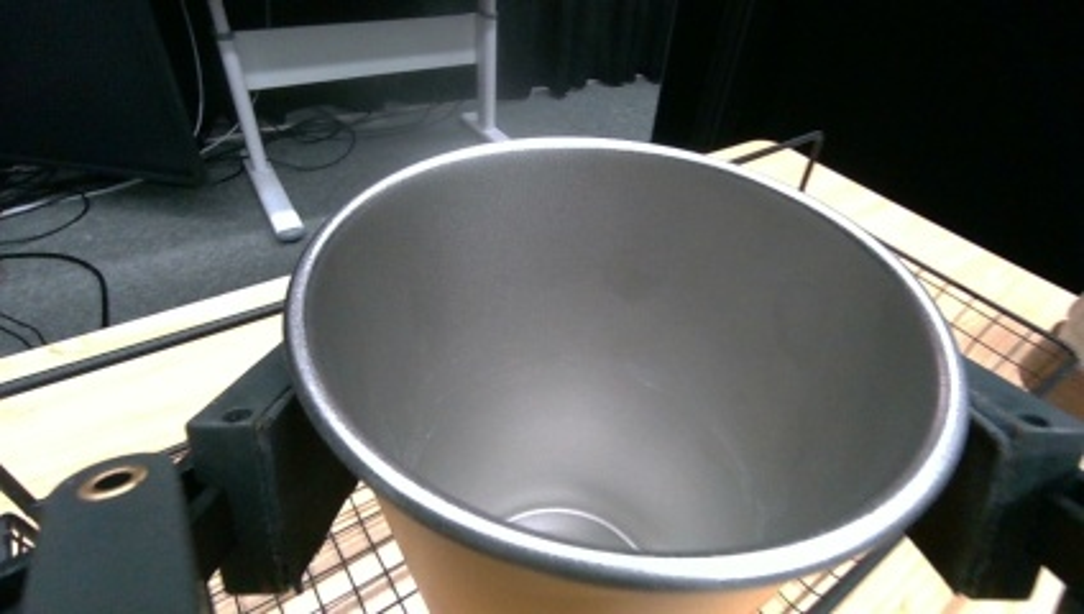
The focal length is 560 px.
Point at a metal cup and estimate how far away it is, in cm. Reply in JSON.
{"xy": [614, 385], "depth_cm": 11.8}
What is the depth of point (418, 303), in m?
0.09
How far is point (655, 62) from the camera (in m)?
2.36
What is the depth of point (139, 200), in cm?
146.5
